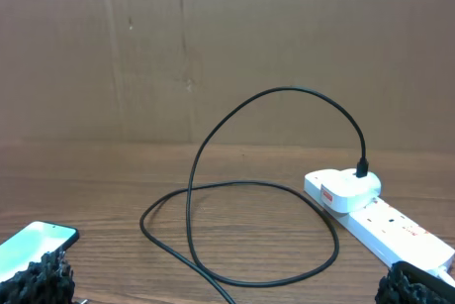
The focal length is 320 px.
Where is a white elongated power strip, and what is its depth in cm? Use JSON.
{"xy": [396, 239], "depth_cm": 33.4}
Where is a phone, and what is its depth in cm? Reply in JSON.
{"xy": [44, 238], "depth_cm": 38.4}
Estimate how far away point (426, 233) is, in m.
0.338
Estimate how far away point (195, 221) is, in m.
0.420
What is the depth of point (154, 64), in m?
0.594
